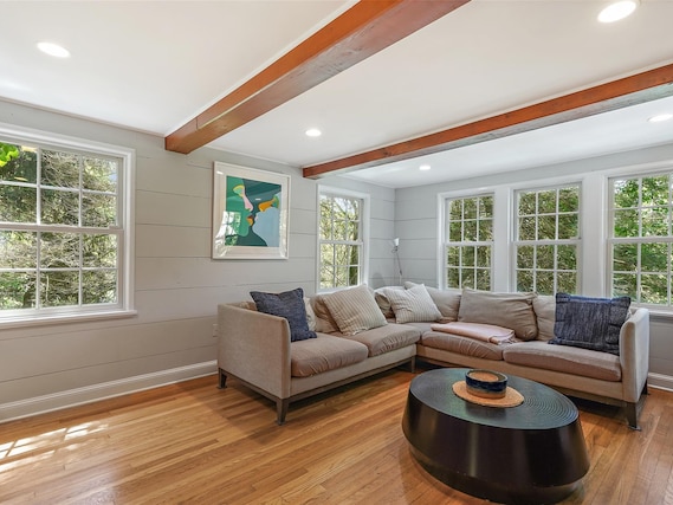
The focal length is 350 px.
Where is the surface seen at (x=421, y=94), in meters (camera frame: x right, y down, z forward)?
(0.58, -1.07, 2.40)

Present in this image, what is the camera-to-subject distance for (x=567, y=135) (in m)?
3.14

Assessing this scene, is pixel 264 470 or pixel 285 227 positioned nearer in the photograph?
pixel 264 470

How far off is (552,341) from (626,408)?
0.71 m

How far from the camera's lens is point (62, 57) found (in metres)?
2.01

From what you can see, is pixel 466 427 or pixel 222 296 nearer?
pixel 466 427

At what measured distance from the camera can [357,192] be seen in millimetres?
4966

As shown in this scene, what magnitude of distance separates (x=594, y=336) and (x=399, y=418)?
1782mm

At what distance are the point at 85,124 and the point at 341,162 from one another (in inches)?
93.4

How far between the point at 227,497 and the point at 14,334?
208 cm

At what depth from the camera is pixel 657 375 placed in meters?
3.31

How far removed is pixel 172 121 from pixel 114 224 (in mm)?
1040

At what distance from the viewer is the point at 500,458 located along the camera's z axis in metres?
1.75

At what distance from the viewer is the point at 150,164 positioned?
3208mm

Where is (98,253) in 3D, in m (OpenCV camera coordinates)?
(-2.04, 0.01, 3.03)

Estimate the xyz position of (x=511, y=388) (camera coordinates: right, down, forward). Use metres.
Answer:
(1.11, 0.87, 2.25)

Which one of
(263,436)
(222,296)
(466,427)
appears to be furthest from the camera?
(222,296)

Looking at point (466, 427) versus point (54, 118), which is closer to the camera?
point (466, 427)

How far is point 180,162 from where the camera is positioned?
337cm

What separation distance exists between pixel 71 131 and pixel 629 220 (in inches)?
204

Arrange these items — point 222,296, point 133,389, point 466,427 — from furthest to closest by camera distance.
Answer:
point 222,296, point 133,389, point 466,427

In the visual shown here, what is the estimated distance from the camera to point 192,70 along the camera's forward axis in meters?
2.13

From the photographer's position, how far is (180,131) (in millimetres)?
3029
